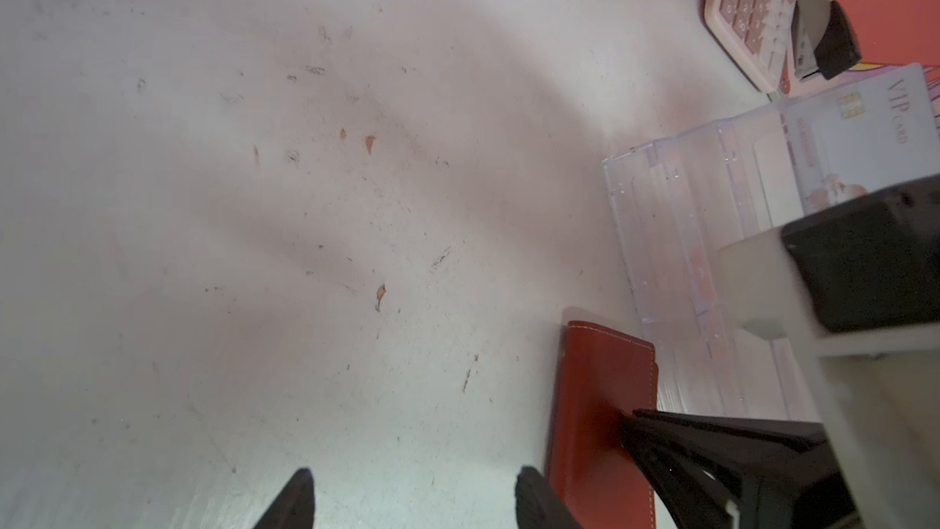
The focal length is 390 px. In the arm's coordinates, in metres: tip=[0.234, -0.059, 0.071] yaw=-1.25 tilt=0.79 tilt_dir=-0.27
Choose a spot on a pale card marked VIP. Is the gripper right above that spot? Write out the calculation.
Pale card marked VIP: at (869, 133)
Going straight down, the gripper lands at: (332, 439)
Offset right in the picture: about 0.268 m
Offset up in the picture: about 0.137 m
Picture right, in the arm's axes = (cos(yaw), sin(yaw)) = (cos(-1.25), sin(-1.25)) = (0.315, -0.949)
Picture up, in the arm's axes = (-sin(yaw), cos(yaw)) = (0.949, 0.315)
Move = offset right * picture right + offset up * picture up = 0.268 * (0.315, -0.949) + 0.137 * (0.949, 0.315) = (0.214, -0.211) m
New position = tip + move = (0.234, -0.059) + (0.214, -0.211) = (0.448, -0.270) m
Distance to move = sqrt(0.214^2 + (-0.211)^2) = 0.301 m
Lined up (within 0.02 m)? 0.301 >= 0.02, so no
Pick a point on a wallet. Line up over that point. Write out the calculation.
Wallet: at (600, 441)
Going straight down, the gripper lands at: (332, 439)
Offset right in the picture: about 0.137 m
Offset up in the picture: about -0.015 m
Picture right, in the arm's axes = (cos(yaw), sin(yaw)) = (cos(-1.25), sin(-1.25)) = (0.315, -0.949)
Picture up, in the arm's axes = (-sin(yaw), cos(yaw)) = (0.949, 0.315)
Move = offset right * picture right + offset up * picture up = 0.137 * (0.315, -0.949) + (-0.015) * (0.949, 0.315) = (0.029, -0.135) m
New position = tip + move = (0.234, -0.059) + (0.029, -0.135) = (0.263, -0.194) m
Distance to move = sqrt(0.029^2 + (-0.135)^2) = 0.138 m
Already lined up (within 0.02 m)? 0.138 >= 0.02, so no
